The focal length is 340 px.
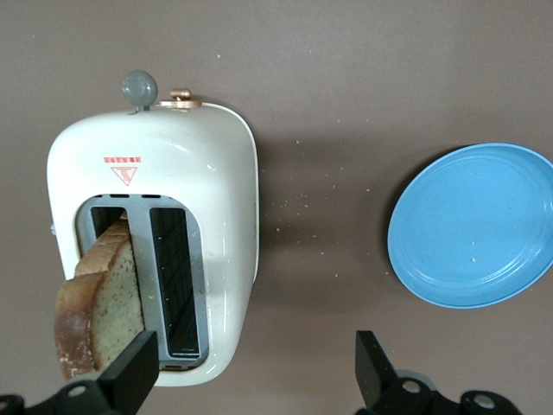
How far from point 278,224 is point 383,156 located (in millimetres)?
141

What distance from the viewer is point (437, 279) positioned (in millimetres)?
410

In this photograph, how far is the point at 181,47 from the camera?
0.339 metres

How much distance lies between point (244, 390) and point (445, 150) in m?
0.423

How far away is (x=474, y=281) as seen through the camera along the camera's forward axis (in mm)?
410

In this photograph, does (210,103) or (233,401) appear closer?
(210,103)

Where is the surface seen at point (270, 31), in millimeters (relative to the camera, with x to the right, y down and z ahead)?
(-8, -179, 332)

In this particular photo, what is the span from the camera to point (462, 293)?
410 millimetres

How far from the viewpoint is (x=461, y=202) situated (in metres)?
0.379

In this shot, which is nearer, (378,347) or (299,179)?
(378,347)

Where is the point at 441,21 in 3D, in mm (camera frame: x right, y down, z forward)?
(159, -186, 324)

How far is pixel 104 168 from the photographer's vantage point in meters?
0.216

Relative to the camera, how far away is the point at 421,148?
1.197 feet

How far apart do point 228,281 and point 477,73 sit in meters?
0.320

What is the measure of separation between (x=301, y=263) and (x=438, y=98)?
0.239m

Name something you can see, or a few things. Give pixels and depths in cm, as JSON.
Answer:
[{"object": "toast slice", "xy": [98, 307], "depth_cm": 19.5}]

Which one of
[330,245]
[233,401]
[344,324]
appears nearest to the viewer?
[330,245]

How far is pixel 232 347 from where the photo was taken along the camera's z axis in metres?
0.273
